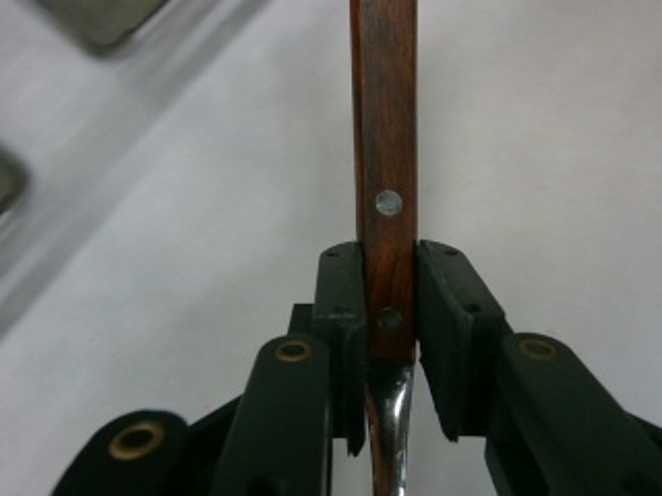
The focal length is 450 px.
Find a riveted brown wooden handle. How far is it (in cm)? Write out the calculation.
Pixel: (383, 137)
Endpoints: (356, 182), (414, 181)
Size in pixels = √((414 − 356)² + (182 − 181)²) = 58 px
Actual size ≈ 1.1 cm
Distance from the camera = focal length × actual size ÷ size in pixels = 450 × 1.1 ÷ 58 = 8.5 cm
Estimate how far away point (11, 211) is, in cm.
13.6
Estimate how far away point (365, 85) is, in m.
0.087
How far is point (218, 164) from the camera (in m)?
0.140
